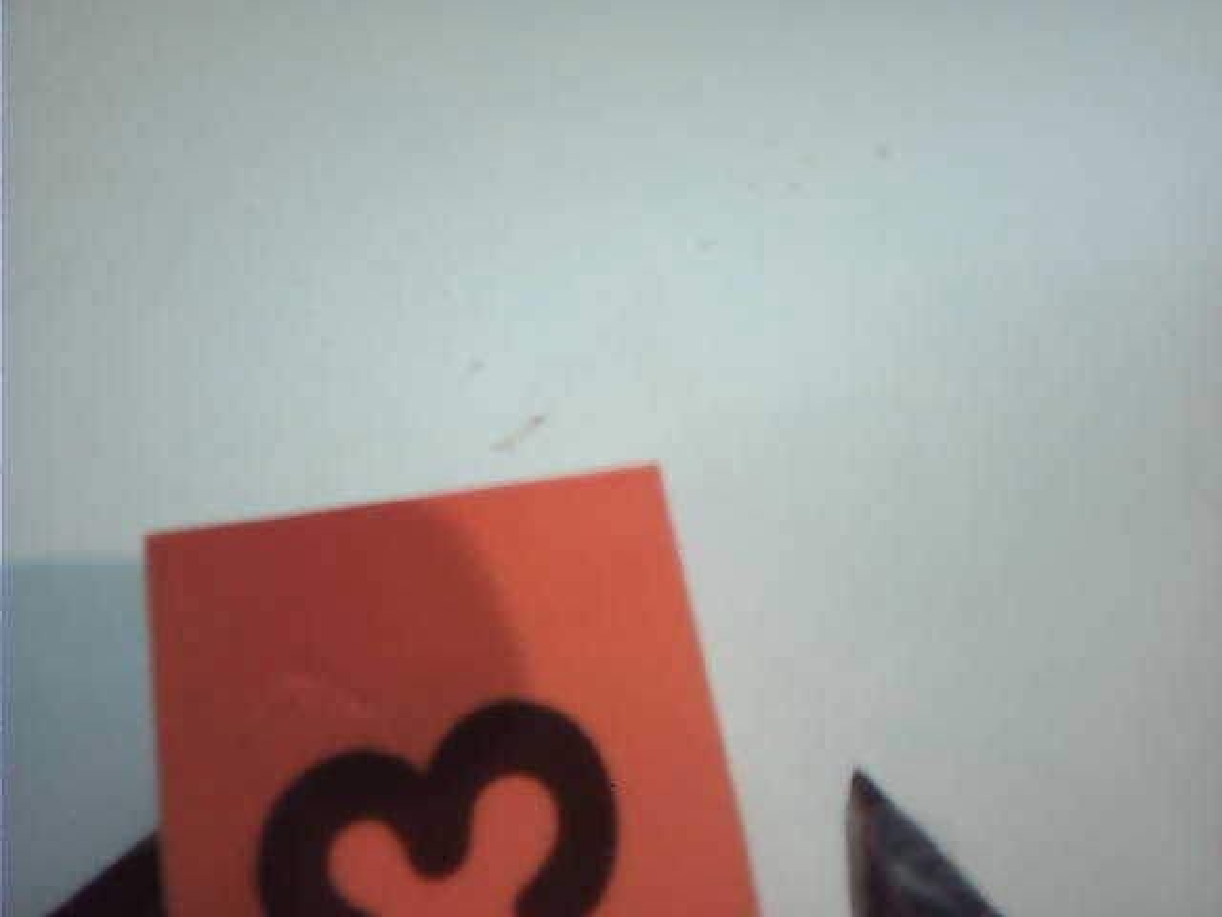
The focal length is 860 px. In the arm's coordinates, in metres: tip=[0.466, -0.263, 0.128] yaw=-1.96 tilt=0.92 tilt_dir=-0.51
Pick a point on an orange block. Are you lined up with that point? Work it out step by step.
Orange block: pixel (434, 705)
Going straight down, the gripper lands at: (542, 808)
Offset right in the picture: about -0.012 m
Offset up in the picture: about 0.008 m
Picture right, in the arm's axes = (cos(yaw), sin(yaw)) = (cos(-1.96), sin(-1.96)) = (-0.379, -0.925)
Picture up, in the arm's axes = (-sin(yaw), cos(yaw)) = (0.925, -0.379)
Move = offset right * picture right + offset up * picture up = -0.012 * (-0.379, -0.925) + 0.008 * (0.925, -0.379) = (0.012, 0.008) m
Goal = tip + move = (0.466, -0.263) + (0.012, 0.008) = (0.478, -0.255) m
Distance to move = sqrt(0.012^2 + 0.008^2) = 0.014 m
Lined up (within 0.02 m)? 0.014 < 0.02, so yes
